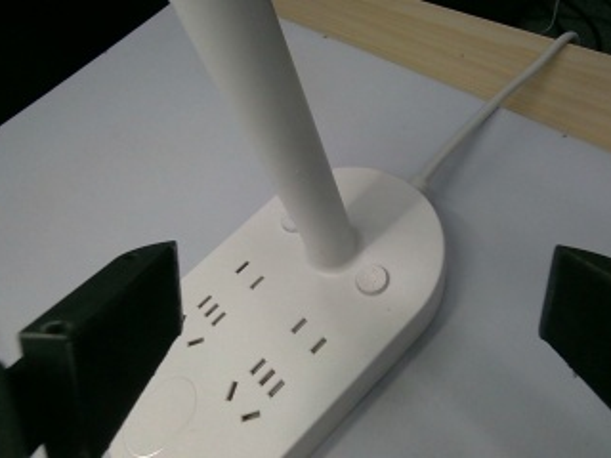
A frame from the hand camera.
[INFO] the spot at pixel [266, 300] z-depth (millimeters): 190
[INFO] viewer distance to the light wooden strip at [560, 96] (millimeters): 261
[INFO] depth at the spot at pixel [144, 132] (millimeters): 337
